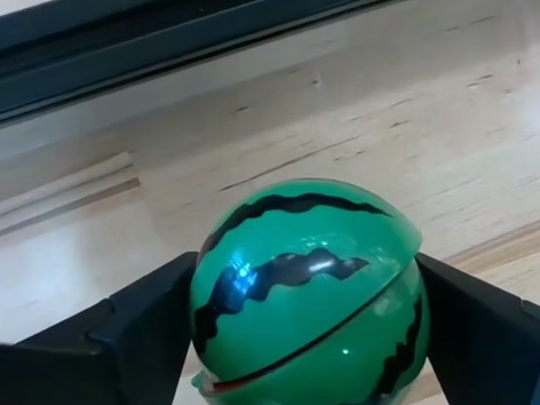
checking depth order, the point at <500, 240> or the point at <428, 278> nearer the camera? That's the point at <428, 278>.
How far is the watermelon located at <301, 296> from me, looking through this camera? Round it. It's about 7 centimetres away.
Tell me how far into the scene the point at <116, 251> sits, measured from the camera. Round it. Estimated at 12 centimetres.
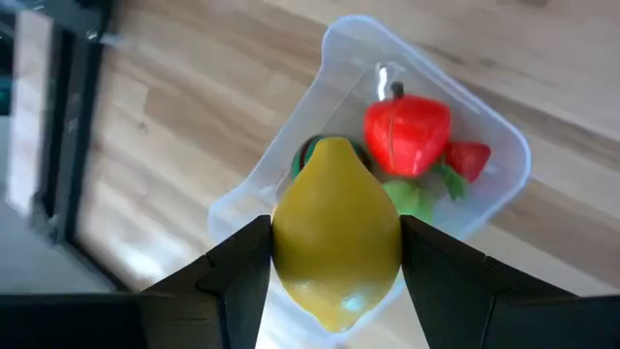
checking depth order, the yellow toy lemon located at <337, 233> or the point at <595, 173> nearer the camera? That's the yellow toy lemon located at <337, 233>.
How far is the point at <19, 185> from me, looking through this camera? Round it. It's about 51 centimetres away.
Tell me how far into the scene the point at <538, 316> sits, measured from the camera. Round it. Estimated at 5 centimetres.
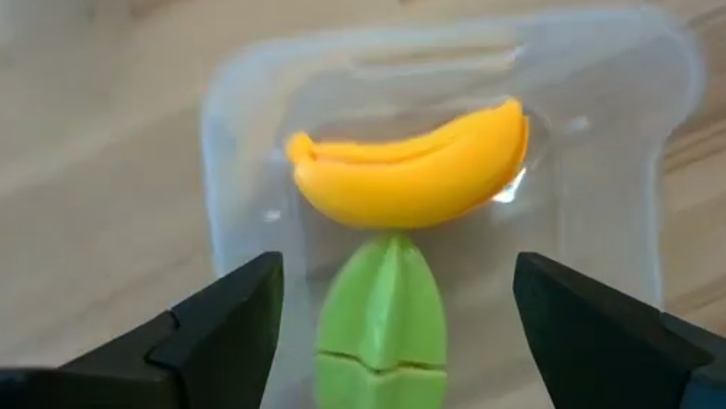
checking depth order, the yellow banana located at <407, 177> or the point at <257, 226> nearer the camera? That's the yellow banana located at <407, 177>.
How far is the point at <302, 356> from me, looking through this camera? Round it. It's about 21 centimetres away.
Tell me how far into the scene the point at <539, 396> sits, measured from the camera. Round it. Estimated at 21 centimetres.
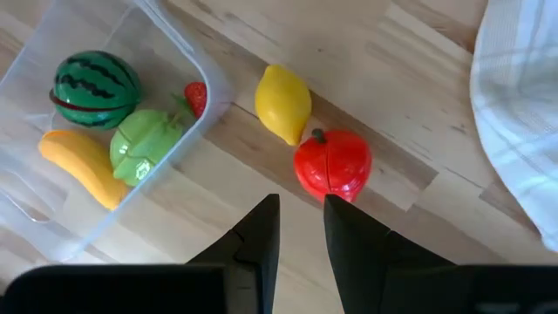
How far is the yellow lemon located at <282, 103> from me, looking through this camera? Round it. It's about 21 centimetres away.
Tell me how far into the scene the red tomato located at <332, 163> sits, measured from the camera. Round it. Estimated at 21 centimetres.
